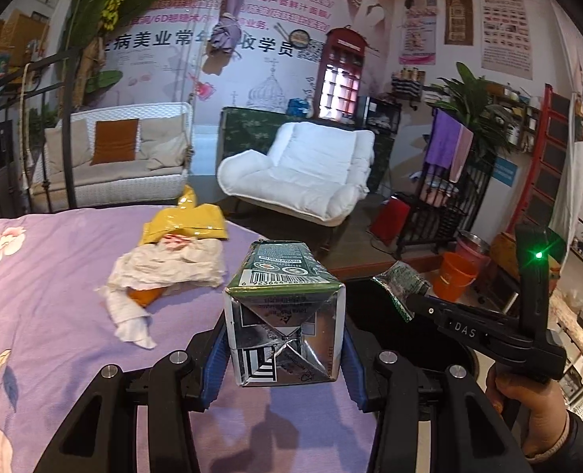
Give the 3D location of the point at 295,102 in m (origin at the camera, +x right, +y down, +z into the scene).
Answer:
(0.048, -1.461, 2.370)

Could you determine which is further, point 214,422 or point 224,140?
point 224,140

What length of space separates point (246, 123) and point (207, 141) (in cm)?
55.2

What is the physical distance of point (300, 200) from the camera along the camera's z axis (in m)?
1.21

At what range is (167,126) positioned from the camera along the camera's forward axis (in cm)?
145.2

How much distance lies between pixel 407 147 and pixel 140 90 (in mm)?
2988

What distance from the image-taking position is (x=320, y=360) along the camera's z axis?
8.7 cm

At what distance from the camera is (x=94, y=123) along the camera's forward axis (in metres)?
1.23

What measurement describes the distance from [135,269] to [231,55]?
2611mm

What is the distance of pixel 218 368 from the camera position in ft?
0.25

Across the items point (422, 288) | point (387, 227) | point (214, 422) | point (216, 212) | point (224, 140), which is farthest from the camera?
point (224, 140)

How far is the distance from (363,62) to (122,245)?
3171 mm

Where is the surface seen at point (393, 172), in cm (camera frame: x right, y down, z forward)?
(124.7, -79.8, 275.2)

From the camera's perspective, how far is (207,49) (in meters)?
1.83

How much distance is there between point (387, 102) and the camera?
2.45m

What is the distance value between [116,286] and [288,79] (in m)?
2.76

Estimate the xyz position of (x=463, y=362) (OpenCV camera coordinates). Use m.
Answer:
(0.314, 0.222, 0.315)

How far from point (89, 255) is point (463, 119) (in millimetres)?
2402

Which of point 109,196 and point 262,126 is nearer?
point 109,196

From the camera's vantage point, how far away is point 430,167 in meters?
1.26

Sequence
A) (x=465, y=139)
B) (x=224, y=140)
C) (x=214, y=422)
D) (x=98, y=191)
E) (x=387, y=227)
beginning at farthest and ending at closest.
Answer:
(x=224, y=140) > (x=387, y=227) > (x=465, y=139) > (x=98, y=191) > (x=214, y=422)

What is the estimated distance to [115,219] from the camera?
379 mm

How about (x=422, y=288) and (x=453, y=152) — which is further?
(x=453, y=152)
